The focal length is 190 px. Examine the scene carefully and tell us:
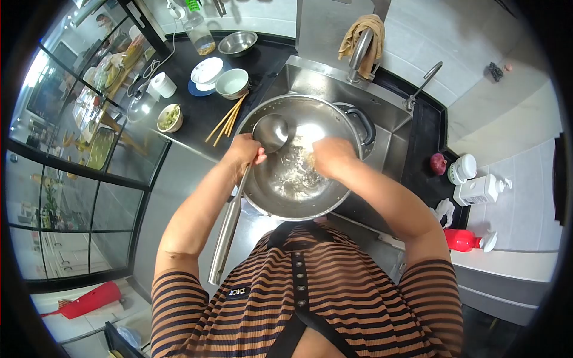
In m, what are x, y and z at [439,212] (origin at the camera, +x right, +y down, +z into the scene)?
(0.535, 0.115, 0.472)

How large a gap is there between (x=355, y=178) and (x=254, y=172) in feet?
0.892

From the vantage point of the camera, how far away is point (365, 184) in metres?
0.275

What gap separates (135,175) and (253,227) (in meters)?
1.295

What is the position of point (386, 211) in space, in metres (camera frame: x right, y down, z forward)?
(0.158, 0.050, 0.261)

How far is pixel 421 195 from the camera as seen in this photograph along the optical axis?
51.4 cm

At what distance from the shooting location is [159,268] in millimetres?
206

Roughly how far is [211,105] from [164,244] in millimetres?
540

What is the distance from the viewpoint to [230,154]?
302 millimetres

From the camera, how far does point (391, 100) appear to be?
0.568 meters

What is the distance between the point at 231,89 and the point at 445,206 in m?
0.890

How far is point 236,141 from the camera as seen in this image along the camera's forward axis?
0.330 m

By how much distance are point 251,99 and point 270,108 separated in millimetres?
244

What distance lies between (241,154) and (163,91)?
2.107ft

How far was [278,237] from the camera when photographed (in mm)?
370

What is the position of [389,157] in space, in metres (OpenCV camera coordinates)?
(0.435, -0.096, 0.697)

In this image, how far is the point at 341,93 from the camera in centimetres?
74.5

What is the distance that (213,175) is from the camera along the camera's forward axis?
28.0 cm

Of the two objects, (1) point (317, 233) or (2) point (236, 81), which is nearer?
(1) point (317, 233)
